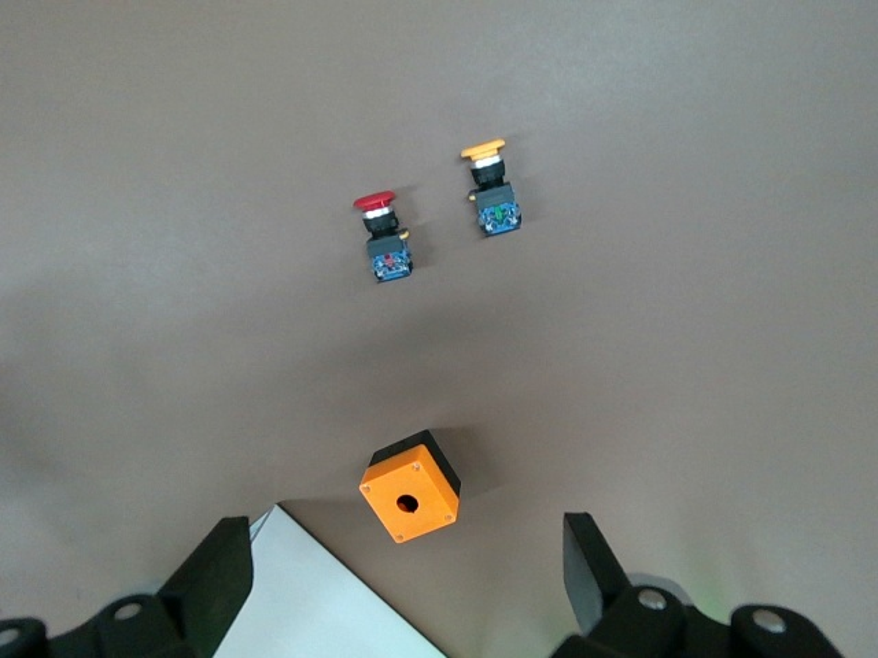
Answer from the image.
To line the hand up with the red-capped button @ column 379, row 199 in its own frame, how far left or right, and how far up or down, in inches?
1.6 inches left; 5.5 inches up
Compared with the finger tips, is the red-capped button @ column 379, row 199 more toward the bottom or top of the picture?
top
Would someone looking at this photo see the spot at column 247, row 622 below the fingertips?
yes
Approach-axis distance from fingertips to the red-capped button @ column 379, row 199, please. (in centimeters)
about 32.4 centimeters
